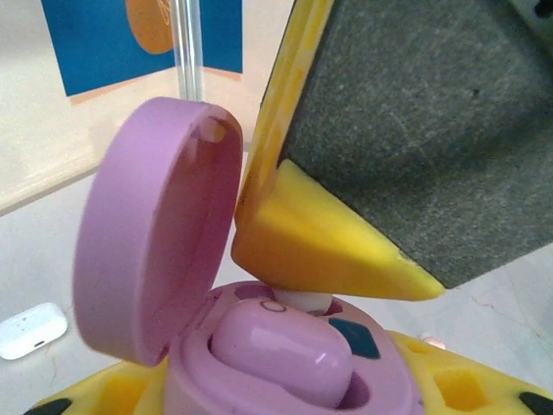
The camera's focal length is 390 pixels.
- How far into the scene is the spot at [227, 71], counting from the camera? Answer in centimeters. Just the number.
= 78.7
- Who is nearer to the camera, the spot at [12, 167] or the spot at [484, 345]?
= spot at [484, 345]
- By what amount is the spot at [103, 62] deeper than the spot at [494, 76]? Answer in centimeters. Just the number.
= 60.3
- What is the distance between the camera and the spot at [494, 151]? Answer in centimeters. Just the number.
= 5.0
